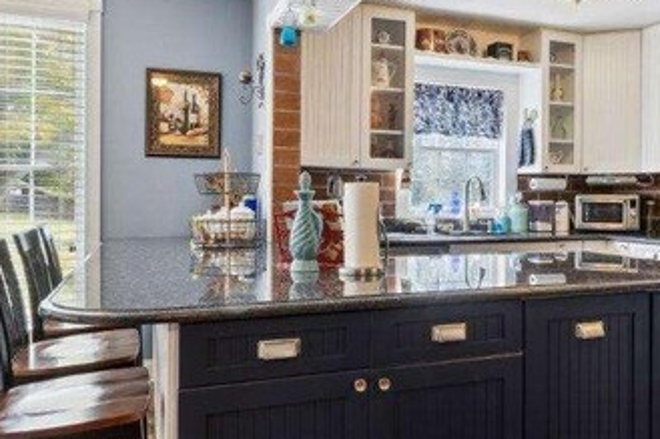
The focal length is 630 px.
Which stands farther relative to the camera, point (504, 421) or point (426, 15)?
point (426, 15)

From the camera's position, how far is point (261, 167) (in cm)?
392

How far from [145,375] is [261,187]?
1.89 meters

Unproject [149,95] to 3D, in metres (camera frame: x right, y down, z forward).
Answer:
(-1.17, -0.83, 4.31)

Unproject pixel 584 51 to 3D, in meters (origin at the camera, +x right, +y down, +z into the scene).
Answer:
(1.96, -1.30, 4.62)

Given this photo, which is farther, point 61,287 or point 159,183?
point 159,183

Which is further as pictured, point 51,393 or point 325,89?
point 325,89

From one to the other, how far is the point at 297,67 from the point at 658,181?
2.97 m

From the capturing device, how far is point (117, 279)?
207 centimetres

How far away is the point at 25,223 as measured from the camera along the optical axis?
13.8 ft

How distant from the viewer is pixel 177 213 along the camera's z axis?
4.39 m

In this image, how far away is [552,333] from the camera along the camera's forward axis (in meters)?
1.87

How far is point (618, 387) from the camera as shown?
1.95 meters

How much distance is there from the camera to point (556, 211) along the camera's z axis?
444 centimetres

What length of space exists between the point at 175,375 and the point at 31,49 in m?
3.28

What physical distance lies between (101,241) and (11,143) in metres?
0.80

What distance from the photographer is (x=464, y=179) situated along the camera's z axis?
194 inches

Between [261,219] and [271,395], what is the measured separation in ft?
7.10

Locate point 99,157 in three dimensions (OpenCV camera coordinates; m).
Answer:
(-1.46, -0.41, 4.25)

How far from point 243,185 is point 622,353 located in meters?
2.03

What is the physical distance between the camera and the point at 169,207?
438 centimetres
